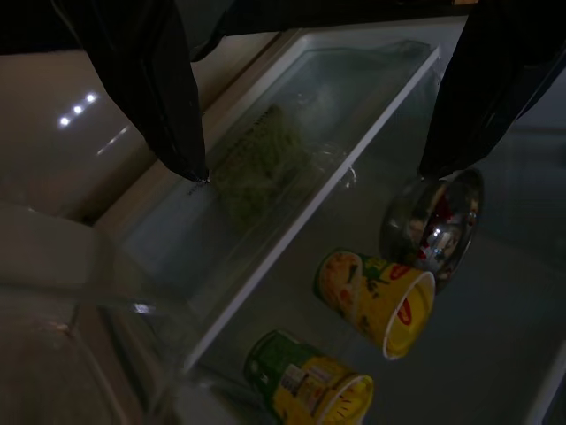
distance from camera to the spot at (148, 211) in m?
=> 0.491 meters
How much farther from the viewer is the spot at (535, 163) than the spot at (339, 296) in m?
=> 0.068 meters
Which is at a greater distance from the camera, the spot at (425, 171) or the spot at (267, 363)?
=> the spot at (267, 363)
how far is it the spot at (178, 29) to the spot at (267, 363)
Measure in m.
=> 0.326 meters
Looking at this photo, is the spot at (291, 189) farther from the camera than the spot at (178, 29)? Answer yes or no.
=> yes
